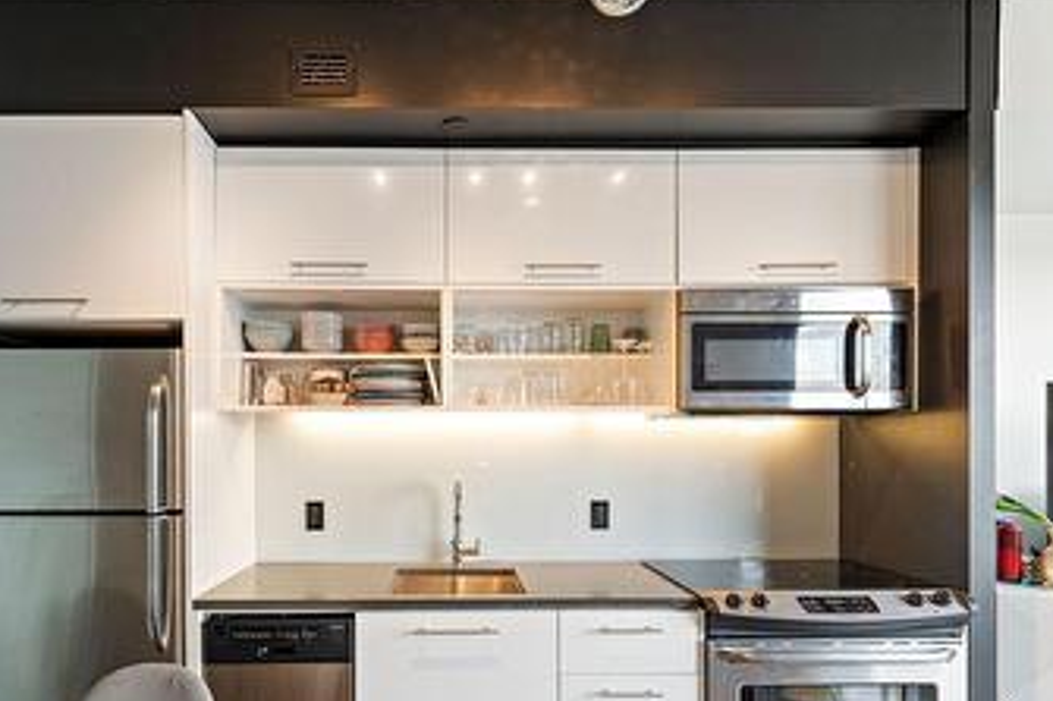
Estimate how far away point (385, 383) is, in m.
2.709
